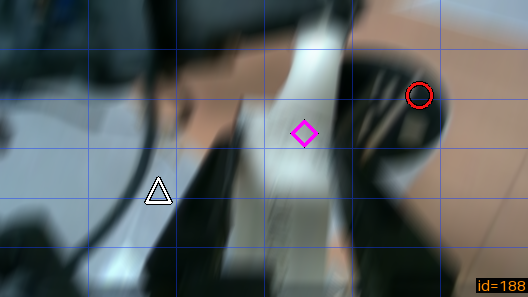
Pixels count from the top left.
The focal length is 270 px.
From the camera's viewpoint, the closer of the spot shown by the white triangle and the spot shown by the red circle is the spot shown by the red circle.
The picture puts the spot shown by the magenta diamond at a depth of 13.3cm.
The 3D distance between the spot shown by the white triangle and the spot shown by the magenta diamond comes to 141.5cm.
